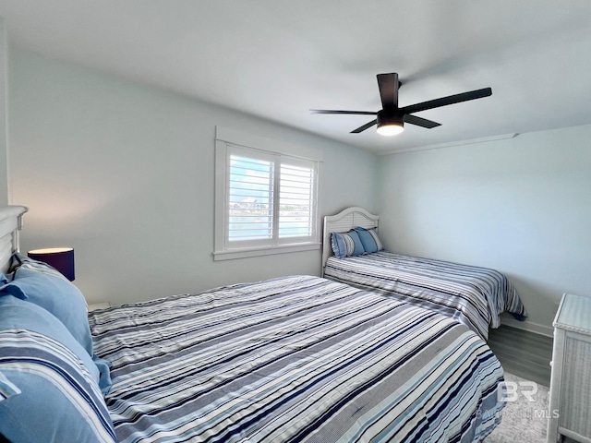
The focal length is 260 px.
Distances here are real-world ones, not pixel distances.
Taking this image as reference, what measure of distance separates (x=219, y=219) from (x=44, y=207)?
1.31 meters

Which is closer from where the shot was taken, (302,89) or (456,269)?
(302,89)

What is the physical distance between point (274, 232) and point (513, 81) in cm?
257

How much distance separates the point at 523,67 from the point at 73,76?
321cm

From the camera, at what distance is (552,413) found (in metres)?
1.60

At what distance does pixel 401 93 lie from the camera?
2232 millimetres

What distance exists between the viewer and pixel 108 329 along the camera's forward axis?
1.34 meters

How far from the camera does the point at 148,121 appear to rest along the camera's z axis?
223cm

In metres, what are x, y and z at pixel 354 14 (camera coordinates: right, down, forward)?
(0.31, -1.09, 1.35)

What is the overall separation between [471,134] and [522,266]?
1.78 meters

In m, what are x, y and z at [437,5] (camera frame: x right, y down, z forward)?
(0.71, -1.08, 1.29)

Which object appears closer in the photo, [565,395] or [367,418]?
[367,418]

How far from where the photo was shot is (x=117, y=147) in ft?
6.88

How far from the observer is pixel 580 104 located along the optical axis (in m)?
2.32

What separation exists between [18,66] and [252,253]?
2.32 m

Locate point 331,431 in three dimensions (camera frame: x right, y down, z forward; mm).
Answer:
(108, 641, 786)

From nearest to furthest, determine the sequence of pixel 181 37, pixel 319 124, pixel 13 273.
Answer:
1. pixel 13 273
2. pixel 181 37
3. pixel 319 124

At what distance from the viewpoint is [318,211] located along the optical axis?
365cm

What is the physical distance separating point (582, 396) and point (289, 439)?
1.94m

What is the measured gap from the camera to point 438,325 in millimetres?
1525

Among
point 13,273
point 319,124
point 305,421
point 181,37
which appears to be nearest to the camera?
point 305,421

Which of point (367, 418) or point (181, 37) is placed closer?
point (367, 418)

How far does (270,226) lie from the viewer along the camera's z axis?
124 inches
